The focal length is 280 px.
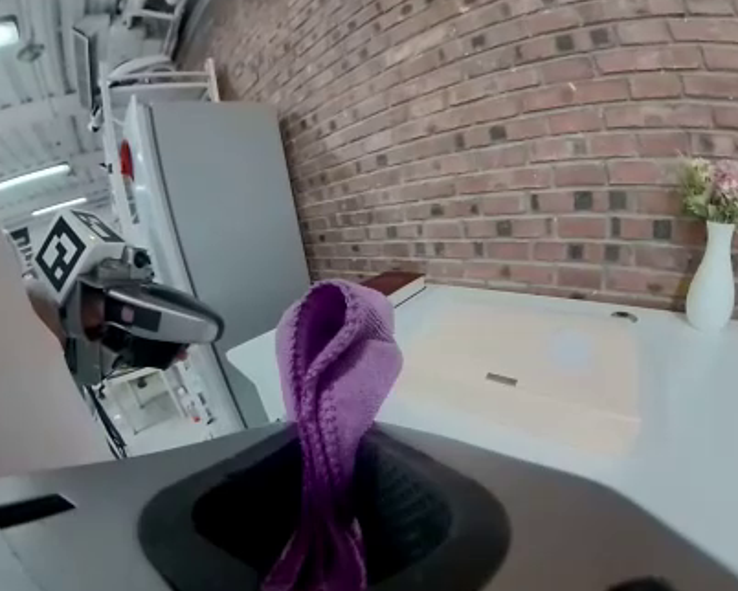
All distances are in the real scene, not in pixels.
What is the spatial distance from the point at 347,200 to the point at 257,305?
54.3 cm

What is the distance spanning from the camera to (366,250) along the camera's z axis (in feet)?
3.427

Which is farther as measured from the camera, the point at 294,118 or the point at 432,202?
the point at 294,118

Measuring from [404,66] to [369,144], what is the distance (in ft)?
0.880

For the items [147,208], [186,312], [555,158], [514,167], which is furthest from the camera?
[147,208]

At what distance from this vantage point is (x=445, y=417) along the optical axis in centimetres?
36.7

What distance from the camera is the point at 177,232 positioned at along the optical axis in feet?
2.513

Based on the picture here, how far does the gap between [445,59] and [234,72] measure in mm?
1267

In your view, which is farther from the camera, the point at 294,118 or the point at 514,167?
the point at 294,118

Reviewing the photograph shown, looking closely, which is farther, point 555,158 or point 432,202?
point 432,202

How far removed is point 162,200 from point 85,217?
692mm

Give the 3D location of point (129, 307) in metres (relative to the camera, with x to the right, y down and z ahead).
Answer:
(-0.200, 0.012, 0.181)

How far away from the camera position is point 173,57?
1.533m

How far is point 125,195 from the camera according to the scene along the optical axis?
37.99 inches

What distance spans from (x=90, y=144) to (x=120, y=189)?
327.6cm

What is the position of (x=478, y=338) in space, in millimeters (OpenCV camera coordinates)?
(178, 70, 443)

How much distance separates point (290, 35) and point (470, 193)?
3.289 ft

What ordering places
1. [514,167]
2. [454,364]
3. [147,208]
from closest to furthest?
[454,364]
[514,167]
[147,208]

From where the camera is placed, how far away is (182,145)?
0.732 metres

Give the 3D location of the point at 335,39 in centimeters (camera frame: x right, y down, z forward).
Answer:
(-9.0, -91.1, 76.0)

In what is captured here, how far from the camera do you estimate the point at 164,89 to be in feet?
3.299

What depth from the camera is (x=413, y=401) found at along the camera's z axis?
40.2 centimetres

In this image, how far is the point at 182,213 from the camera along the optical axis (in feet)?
2.534
